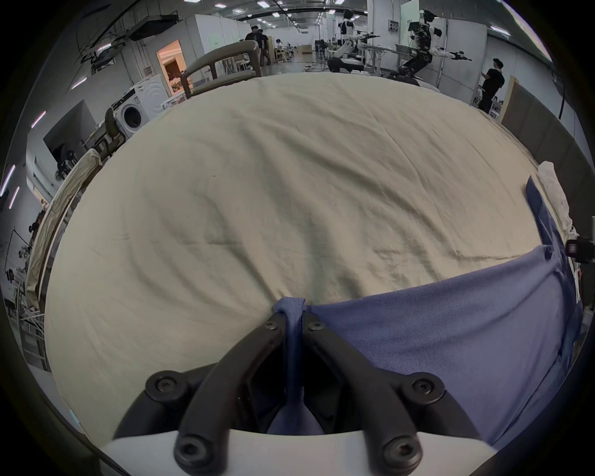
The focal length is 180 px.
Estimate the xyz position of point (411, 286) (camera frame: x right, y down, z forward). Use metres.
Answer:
(0.074, 0.031, 0.097)

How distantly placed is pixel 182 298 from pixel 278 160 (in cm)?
14.8

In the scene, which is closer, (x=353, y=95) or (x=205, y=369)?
(x=205, y=369)

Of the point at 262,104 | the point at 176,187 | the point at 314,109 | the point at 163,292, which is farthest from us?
the point at 262,104

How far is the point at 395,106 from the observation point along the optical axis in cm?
24.5

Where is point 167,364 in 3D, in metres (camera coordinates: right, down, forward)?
(-0.091, 0.088, 0.079)

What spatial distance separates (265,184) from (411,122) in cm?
26.2

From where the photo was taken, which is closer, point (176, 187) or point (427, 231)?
point (427, 231)

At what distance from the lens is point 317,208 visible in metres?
0.128

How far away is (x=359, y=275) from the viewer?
3.95 inches

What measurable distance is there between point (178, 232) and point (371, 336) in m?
0.168

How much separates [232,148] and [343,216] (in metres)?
0.160

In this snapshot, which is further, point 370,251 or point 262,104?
point 262,104

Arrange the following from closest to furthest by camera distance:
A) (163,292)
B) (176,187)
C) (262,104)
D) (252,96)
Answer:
1. (163,292)
2. (176,187)
3. (262,104)
4. (252,96)

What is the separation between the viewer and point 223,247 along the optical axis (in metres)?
0.119

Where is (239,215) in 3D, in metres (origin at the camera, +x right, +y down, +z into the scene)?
(-0.046, -0.018, 0.132)

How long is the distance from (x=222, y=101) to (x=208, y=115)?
0.336ft

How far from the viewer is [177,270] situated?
114 millimetres

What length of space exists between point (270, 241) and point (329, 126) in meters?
0.173

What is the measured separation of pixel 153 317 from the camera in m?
0.095

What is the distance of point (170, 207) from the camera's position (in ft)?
0.487

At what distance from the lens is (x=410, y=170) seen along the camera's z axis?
14.6 centimetres

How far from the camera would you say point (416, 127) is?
198 millimetres
